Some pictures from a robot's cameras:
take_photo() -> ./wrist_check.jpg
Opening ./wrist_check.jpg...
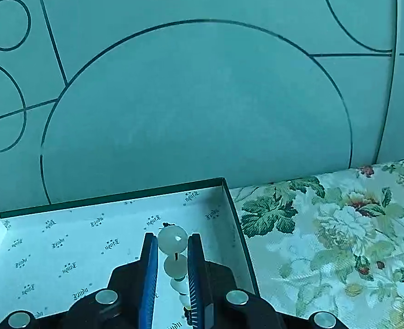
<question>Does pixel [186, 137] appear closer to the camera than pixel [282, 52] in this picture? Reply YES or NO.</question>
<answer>NO.</answer>
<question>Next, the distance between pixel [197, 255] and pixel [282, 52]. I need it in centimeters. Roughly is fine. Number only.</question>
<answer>30</answer>
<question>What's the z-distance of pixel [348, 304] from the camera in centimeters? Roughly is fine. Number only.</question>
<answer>22</answer>
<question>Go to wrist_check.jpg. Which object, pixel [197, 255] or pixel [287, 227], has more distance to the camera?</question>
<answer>pixel [287, 227]</answer>
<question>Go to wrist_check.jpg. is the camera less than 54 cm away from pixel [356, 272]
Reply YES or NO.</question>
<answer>YES.</answer>
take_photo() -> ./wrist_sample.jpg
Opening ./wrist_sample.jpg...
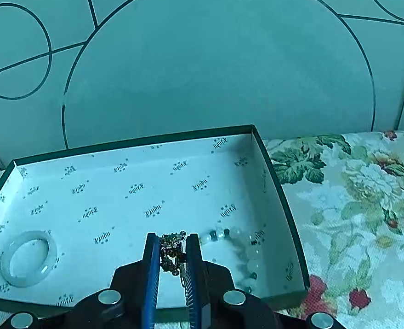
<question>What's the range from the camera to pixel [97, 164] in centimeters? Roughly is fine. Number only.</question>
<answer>35</answer>
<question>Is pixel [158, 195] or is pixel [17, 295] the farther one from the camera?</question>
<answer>pixel [158, 195]</answer>
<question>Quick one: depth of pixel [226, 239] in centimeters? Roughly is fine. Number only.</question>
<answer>26</answer>
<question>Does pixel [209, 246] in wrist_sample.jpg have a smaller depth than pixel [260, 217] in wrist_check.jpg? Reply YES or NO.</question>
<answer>YES.</answer>
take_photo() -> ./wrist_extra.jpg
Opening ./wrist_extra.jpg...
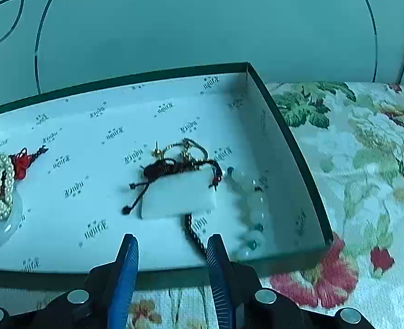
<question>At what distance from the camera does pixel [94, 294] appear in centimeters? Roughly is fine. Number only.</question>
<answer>8</answer>
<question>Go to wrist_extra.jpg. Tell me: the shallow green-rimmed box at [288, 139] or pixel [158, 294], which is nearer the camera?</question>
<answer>pixel [158, 294]</answer>
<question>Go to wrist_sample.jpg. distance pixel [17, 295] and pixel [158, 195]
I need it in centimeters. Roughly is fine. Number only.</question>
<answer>19</answer>
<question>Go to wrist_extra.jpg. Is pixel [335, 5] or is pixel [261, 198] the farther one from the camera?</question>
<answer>pixel [335, 5]</answer>
